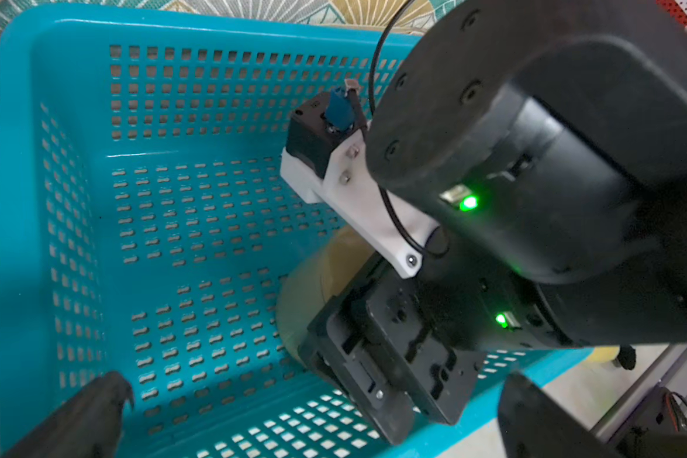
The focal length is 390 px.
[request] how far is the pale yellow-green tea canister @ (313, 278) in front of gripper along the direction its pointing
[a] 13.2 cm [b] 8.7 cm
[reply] [a]
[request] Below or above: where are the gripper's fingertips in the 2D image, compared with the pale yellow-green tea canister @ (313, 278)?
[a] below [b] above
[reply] [a]
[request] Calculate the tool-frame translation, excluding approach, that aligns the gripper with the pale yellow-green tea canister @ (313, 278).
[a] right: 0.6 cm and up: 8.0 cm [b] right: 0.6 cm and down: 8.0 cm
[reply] [b]
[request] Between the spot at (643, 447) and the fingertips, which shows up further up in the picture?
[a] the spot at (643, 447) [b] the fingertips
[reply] [b]
